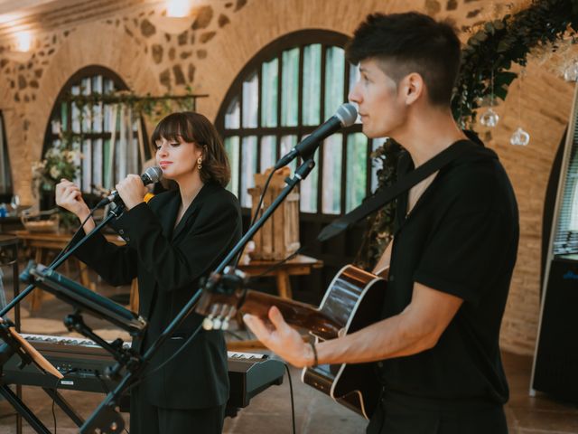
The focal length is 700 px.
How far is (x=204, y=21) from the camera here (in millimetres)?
7832

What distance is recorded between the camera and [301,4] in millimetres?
6719

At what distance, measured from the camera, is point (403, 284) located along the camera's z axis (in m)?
1.40

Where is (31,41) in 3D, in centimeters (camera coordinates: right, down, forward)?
(-401, -273, 1083)

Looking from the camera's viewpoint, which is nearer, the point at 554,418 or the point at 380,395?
the point at 380,395

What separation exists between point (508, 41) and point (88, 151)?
7778mm

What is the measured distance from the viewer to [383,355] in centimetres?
131

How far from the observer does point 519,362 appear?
16.4 feet

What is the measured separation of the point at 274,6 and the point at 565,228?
3.97 meters

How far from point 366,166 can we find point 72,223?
3.11m

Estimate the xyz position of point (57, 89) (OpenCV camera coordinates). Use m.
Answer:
(-3.45, -1.89, 10.38)

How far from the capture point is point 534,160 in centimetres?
503

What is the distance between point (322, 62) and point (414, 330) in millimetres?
5654

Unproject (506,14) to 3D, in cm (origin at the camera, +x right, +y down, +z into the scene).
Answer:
(113, -105, 361)

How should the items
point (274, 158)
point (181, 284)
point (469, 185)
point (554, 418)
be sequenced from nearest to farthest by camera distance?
point (469, 185) → point (181, 284) → point (554, 418) → point (274, 158)

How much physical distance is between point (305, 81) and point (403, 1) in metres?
1.51

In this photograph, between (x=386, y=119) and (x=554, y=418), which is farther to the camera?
(x=554, y=418)

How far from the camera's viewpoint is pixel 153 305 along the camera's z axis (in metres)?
2.11

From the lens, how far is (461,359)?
1364mm

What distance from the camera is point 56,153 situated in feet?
26.1

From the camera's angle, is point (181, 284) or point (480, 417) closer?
point (480, 417)

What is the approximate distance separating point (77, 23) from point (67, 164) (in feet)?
9.87

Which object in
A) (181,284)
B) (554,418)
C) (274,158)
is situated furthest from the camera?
(274,158)
